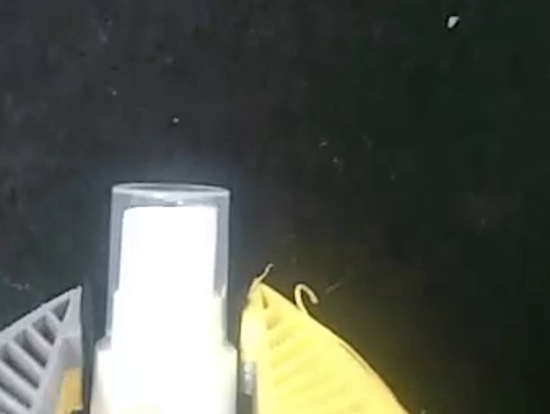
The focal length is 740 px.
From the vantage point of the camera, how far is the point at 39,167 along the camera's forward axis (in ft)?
0.424

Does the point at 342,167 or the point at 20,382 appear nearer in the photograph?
the point at 20,382

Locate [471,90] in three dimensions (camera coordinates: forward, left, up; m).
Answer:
(0.140, -0.035, 0.021)

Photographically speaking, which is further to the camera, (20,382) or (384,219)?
(384,219)

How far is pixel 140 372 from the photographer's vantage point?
4.58 inches

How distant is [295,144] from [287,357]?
4.0cm

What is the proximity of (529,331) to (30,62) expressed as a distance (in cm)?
10.5

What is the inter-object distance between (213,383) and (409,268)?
4.5 cm

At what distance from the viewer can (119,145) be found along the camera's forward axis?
13.1 cm

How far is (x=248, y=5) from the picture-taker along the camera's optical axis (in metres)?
0.132

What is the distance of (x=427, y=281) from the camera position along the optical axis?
144 mm

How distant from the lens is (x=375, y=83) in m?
0.137

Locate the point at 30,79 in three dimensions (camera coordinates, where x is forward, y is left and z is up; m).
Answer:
(0.126, 0.043, 0.022)

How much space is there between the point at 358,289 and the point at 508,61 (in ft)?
0.159

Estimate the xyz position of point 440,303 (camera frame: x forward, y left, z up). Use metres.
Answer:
(0.145, -0.030, -0.018)

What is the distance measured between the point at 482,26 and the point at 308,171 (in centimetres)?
4.0

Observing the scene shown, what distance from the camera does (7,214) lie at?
130mm

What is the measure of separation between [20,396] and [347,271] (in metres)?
0.066

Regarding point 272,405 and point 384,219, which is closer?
point 272,405

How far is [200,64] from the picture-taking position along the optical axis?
0.131 metres

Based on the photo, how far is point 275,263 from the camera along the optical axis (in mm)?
139
